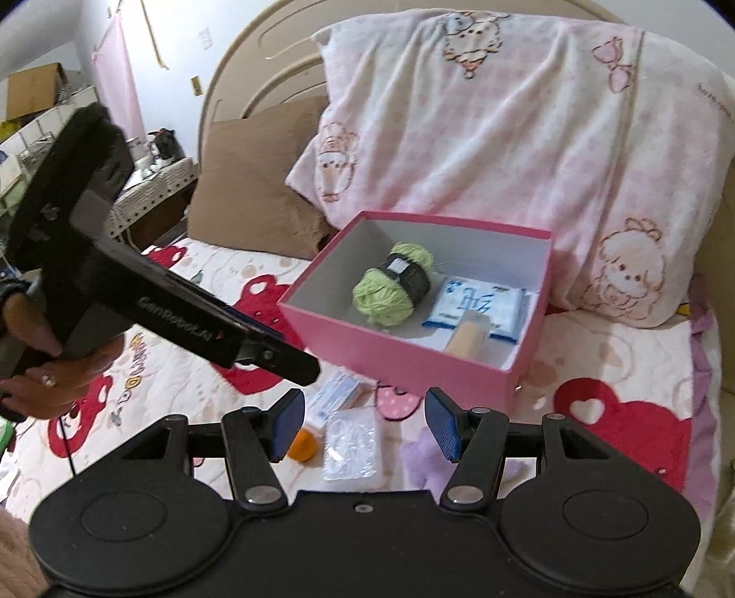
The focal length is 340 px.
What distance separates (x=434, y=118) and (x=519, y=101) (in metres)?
0.122

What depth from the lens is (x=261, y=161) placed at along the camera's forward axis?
0.645 m

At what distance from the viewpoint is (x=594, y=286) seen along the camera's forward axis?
348 millimetres

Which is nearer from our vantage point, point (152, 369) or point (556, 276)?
point (556, 276)

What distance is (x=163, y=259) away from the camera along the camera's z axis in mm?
849

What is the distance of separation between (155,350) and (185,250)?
0.388 metres

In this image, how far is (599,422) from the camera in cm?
27.8

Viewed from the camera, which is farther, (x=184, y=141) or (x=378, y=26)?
(x=184, y=141)

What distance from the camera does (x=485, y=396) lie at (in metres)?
0.296

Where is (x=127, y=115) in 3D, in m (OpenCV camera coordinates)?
(-1.358, -1.180, 1.349)

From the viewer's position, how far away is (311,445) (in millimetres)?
352

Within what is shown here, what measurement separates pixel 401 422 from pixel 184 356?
0.403 m

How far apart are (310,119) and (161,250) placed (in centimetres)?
65.0

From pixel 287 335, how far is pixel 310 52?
0.585 metres

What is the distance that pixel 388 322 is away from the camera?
0.437 meters

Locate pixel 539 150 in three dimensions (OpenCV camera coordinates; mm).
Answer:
(209, -203, 332)

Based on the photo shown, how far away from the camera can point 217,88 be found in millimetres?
785

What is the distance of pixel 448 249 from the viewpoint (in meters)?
0.452

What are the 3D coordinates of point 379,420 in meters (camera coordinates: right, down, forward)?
(0.017, 0.110, 0.369)

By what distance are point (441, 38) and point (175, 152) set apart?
4.949ft

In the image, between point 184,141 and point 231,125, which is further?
point 184,141

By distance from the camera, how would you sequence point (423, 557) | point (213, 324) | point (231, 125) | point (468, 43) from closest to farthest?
point (423, 557), point (213, 324), point (468, 43), point (231, 125)

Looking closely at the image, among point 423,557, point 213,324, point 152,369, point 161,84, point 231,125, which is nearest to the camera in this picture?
point 423,557
